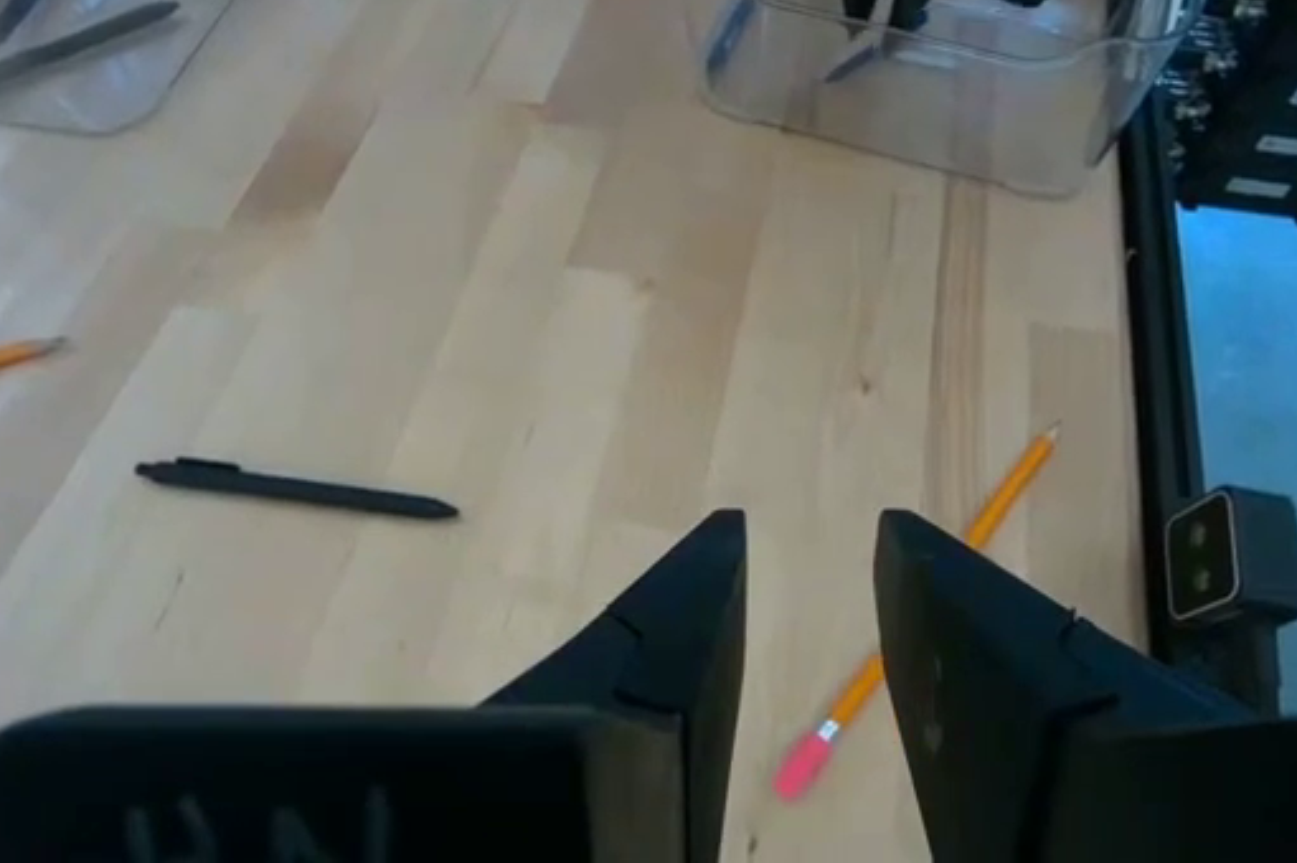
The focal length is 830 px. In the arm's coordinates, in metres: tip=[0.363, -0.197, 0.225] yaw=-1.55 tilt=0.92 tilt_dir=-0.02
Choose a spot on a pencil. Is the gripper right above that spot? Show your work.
Pencil: at (808, 760)
Going straight down, the gripper lands at: (739, 797)
Offset right in the picture ≈ 0.025 m
Offset up in the picture ≈ 0.011 m
Picture right, in the arm's axes = (cos(yaw), sin(yaw)) = (cos(-1.55), sin(-1.55)) = (0.021, -1.000)
Picture up, in the arm's axes = (-sin(yaw), cos(yaw)) = (1.000, 0.021)
Move = offset right × picture right + offset up × picture up = 0.025 × (0.021, -1.000) + 0.011 × (1.000, 0.021) = (0.012, -0.025) m
New position = tip + move = (0.363, -0.197) + (0.012, -0.025) = (0.375, -0.222) m
Distance to move = √(0.012² + (-0.025)²) = 0.028 m
Lined up (within 0.02 m)? 0.028 ≥ 0.02, so no
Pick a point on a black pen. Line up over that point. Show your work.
Black pen: at (186, 473)
Going straight down, the gripper lands at: (739, 797)
Offset right in the picture ≈ -0.244 m
Offset up in the picture ≈ 0.129 m
Picture right, in the arm's axes = (cos(yaw), sin(yaw)) = (cos(-1.55), sin(-1.55)) = (0.021, -1.000)
Picture up, in the arm's axes = (-sin(yaw), cos(yaw)) = (1.000, 0.021)
Move = offset right × picture right + offset up × picture up = -0.244 × (0.021, -1.000) + 0.129 × (1.000, 0.021) = (0.124, 0.247) m
New position = tip + move = (0.363, -0.197) + (0.124, 0.247) = (0.487, 0.050) m
Distance to move = √(0.124² + 0.247²) = 0.276 m
Lined up already (within 0.02 m)? 0.276 ≥ 0.02, so no
